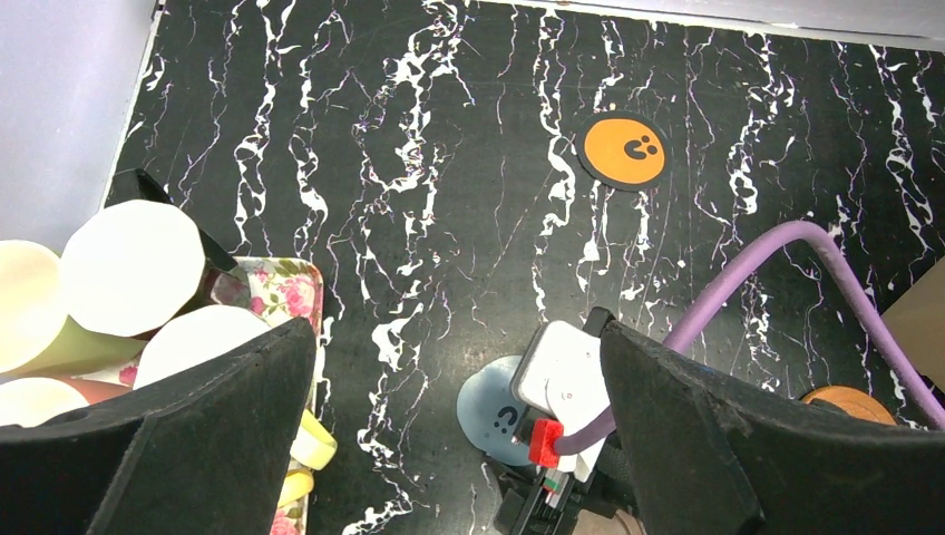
Would swinging the camera left bring the orange coaster at <855, 401> closer to the middle of the image?
no

If the floral tray at <286, 289> gets towed away from the middle of the image, which side goes last, left or right?
right

